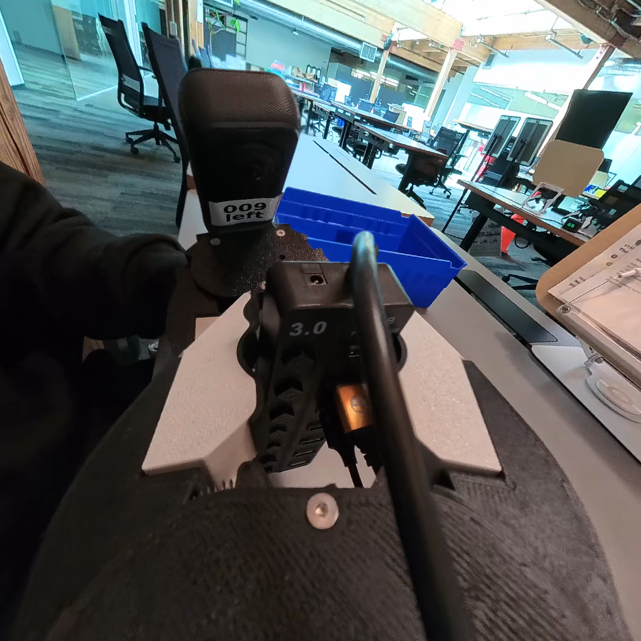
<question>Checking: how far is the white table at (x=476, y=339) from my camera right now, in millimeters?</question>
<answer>476 mm</answer>
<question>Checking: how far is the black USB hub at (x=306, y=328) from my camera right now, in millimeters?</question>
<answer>82 mm</answer>
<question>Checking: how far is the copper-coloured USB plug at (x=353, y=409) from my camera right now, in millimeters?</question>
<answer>105 mm</answer>
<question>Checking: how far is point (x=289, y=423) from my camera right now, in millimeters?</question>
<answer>124 mm</answer>
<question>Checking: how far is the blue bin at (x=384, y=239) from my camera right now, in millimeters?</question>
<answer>610 mm</answer>
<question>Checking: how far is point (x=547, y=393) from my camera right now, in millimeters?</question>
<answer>410 mm</answer>
